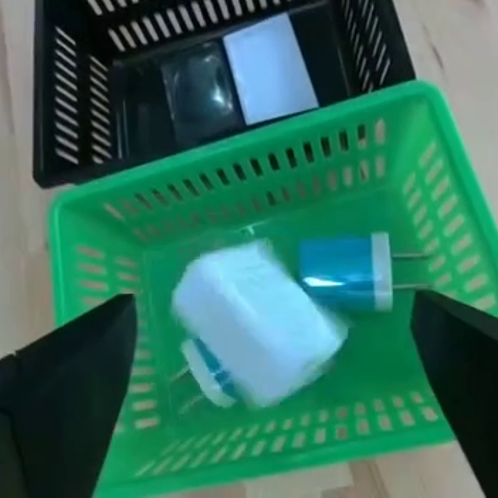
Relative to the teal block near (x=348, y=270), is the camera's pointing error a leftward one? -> Yes.
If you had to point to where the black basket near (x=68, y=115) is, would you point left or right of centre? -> Left.
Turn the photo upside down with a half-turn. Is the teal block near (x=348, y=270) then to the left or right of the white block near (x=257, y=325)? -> Left.
